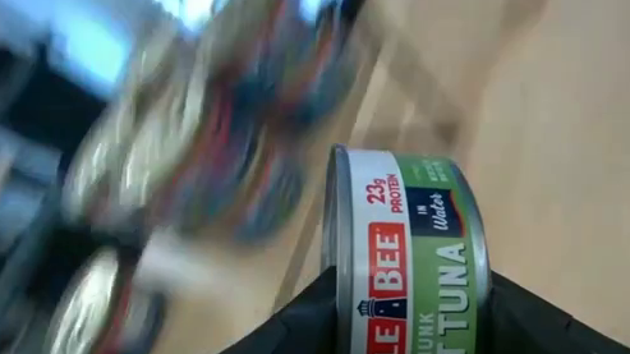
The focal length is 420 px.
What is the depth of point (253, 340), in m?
0.07
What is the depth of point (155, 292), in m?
0.33
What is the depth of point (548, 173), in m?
0.34
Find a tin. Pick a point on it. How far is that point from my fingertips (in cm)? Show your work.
Where the fingertips would meet: pixel (398, 285), depth ≈ 11.0 cm
Tin: pixel (403, 230), depth ≈ 8.7 cm
Forward = object depth - fingertip depth = 8.7 - 11.0 = -2.3 cm
Right of the fingertips ≈ -0.1 cm
Down from the fingertips ≈ -1.5 cm
Total distance = sqrt(forward^2 + right^2 + down^2) = sqrt((-2.3)^2 + (-0.1)^2 + (-1.5)^2) = 2.7 cm
